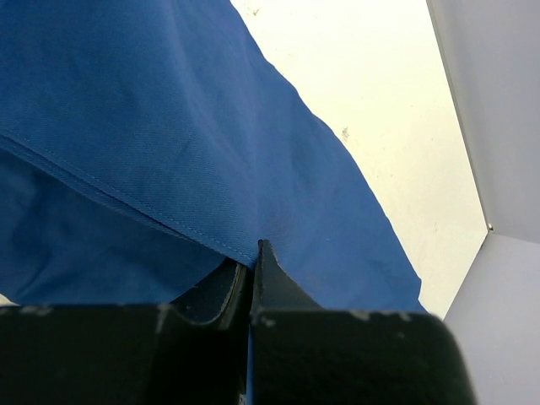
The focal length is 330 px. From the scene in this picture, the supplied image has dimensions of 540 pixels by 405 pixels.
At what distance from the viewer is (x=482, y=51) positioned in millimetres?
546

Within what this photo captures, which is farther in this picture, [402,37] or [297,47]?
[402,37]

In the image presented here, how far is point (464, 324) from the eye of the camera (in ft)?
2.742

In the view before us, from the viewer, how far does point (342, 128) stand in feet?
1.448

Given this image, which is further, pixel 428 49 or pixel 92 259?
pixel 428 49

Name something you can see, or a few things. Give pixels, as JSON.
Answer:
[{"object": "cloth", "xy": [169, 110]}]

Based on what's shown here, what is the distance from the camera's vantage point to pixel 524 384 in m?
0.707

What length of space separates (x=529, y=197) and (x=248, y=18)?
75.7 centimetres

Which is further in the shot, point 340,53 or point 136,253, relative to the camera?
point 340,53

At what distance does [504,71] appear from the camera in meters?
0.549

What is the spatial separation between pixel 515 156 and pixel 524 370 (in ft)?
1.538

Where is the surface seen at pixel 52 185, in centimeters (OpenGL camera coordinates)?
(-14.4, 1.4, -22.0)

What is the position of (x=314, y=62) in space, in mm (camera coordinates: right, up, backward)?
(54, 169, -387)

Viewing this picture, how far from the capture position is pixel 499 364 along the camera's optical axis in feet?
2.456

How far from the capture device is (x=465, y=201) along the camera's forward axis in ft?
2.434

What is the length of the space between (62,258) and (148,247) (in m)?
0.060

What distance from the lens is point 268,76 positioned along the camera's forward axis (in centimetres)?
32.6

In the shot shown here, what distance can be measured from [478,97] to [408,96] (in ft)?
0.654
